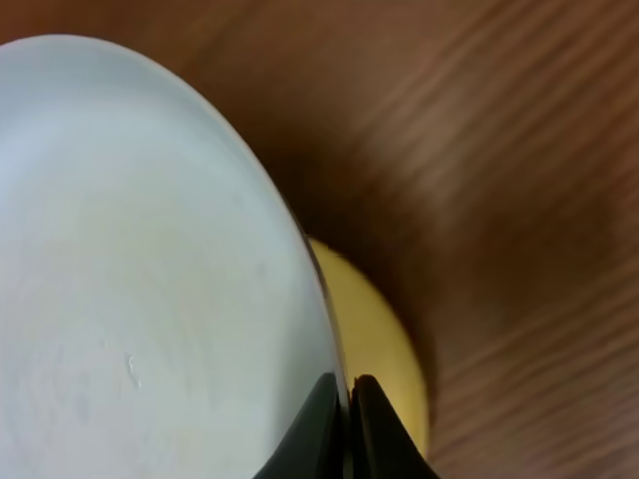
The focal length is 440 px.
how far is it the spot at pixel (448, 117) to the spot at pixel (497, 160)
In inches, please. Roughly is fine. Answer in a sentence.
The distance of the spot at pixel (448, 117) from the spot at pixel (497, 160) is about 1 inch.

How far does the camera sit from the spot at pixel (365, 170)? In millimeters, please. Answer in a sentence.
The depth of the spot at pixel (365, 170) is 200 millimeters.

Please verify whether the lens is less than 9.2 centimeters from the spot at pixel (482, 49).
no

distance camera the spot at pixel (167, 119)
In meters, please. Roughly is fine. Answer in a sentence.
The z-distance from the camera to the spot at pixel (167, 119) is 0.11 meters.

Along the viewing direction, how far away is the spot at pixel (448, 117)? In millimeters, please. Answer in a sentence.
The depth of the spot at pixel (448, 117) is 186 millimeters.

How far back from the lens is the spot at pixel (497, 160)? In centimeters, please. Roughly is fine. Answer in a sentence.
The spot at pixel (497, 160) is at a depth of 18 centimeters.

